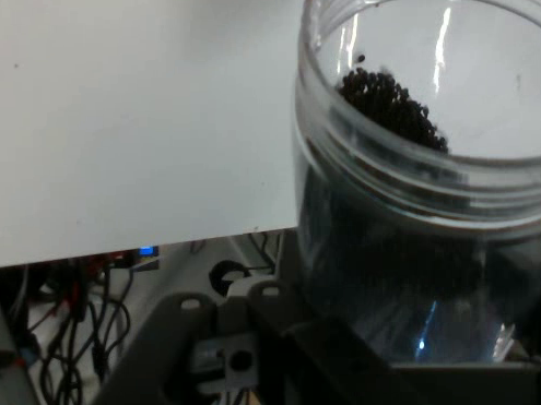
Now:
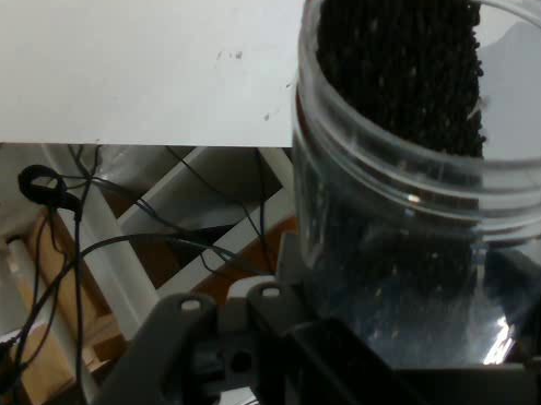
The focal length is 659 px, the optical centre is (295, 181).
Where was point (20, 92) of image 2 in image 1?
[165, 193]
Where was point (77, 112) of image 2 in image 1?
[226, 204]
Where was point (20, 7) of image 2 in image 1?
[144, 111]
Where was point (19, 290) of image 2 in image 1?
hidden
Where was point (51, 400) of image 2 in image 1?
out of view
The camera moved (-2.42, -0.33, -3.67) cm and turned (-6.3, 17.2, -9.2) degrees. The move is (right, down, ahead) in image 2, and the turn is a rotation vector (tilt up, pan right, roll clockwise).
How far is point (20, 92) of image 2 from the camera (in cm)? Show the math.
Same point in image 1: (165, 193)
Lens distortion: small
Without the rotation = (165, 193) rotated by (6.3, -17.2, 9.2) degrees = (-56, 76)
Disparity in x = -56 - 20 = -76 px
Pixels from centre = -56 - 295 = -351 px
Depth = (focal length * move right - pixels from centre * move ahead) / disparity = (659 * (-2.42) - (-351) * (-3.67)) / (-76) = (-1594.78 - 1288.17) / (-76) = -2882.95 / (-76) = 37.9 cm
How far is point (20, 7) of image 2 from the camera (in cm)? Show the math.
Same point in image 1: (144, 111)
Lens distortion: small
Without the rotation = (144, 111) rotated by (6.3, -17.2, 9.2) degrees = (-70, -22)
Disparity in x = -70 - 20 = -90 px
Pixels from centre = -70 - 295 = -365 px
Depth = (focal length * move right - pixels from centre * move ahead) / disparity = (659 * (-2.42) - (-365) * (-3.67)) / (-90) = (-1594.78 - 1339.55) / (-90) = -2934.33 / (-90) = 32.6 cm
